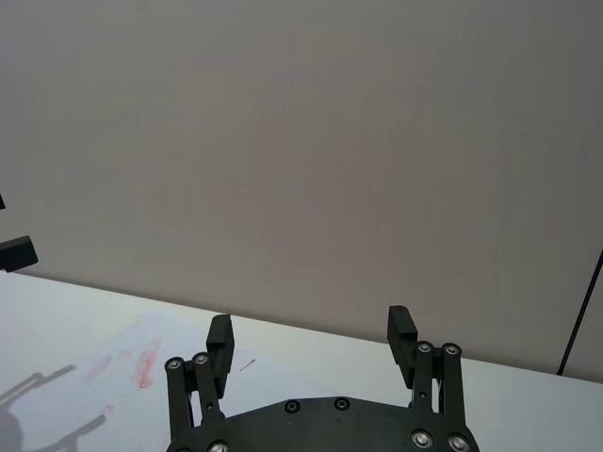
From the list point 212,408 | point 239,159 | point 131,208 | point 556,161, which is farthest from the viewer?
point 131,208

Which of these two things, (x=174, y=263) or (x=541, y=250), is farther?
(x=174, y=263)

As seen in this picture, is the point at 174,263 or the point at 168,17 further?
the point at 174,263

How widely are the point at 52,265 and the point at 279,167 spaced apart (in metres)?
0.409

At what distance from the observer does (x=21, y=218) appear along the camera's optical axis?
0.535 metres

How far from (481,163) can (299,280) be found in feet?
0.772

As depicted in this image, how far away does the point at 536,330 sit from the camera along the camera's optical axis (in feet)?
1.297

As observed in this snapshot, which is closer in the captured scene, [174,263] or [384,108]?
[384,108]

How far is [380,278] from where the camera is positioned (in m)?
0.418

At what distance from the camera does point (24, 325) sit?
0.459 m

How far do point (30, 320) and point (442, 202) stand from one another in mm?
513

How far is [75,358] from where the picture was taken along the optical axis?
0.412 metres

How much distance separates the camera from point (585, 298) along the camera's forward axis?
367 mm

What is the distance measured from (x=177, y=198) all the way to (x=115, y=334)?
182 millimetres

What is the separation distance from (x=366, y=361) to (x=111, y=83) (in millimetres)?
416

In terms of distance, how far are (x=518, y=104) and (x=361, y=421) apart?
1.023ft

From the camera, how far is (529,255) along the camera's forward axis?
0.363 metres

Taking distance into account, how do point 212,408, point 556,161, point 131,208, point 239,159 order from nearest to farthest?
point 212,408, point 556,161, point 239,159, point 131,208

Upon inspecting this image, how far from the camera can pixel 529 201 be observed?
0.341 metres

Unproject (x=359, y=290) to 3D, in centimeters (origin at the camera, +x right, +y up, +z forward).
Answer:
(7.0, -7.5, 43.3)

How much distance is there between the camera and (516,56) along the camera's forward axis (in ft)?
0.971

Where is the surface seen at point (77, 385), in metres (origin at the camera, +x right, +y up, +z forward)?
(-0.229, -0.165, 0.380)

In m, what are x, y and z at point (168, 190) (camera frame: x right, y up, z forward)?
(-0.156, 0.043, 0.443)
